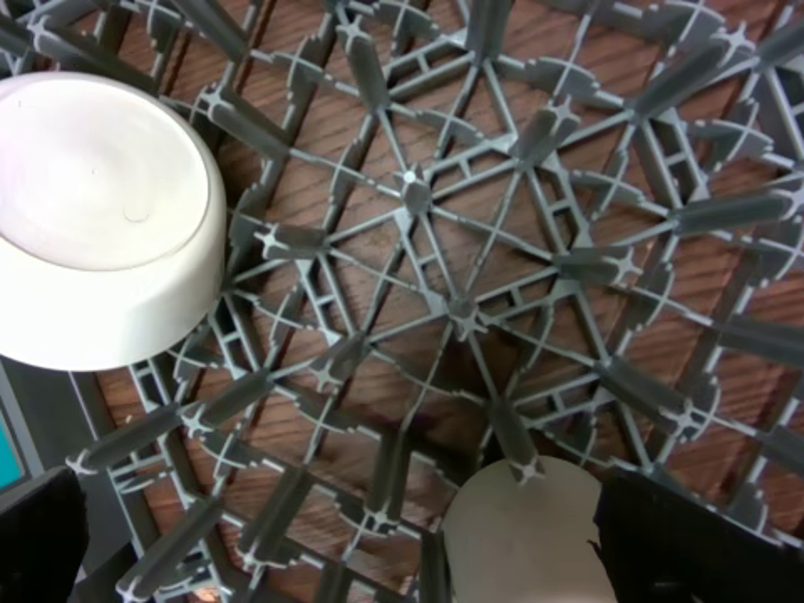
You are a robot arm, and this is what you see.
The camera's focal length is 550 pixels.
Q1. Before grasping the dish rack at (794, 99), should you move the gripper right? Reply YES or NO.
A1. YES

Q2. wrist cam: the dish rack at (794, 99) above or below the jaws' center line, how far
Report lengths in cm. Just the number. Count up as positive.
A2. 5

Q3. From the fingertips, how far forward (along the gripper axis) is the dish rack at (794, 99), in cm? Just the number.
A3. 17

